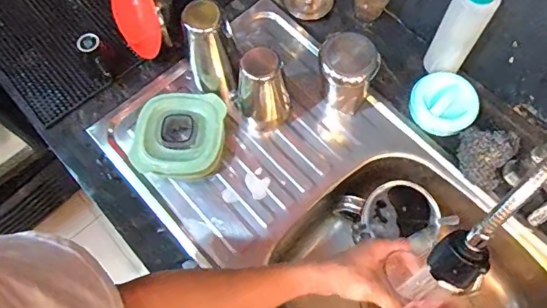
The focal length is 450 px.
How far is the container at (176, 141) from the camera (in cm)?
71.4
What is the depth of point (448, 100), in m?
0.710
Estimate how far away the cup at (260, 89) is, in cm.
69.4
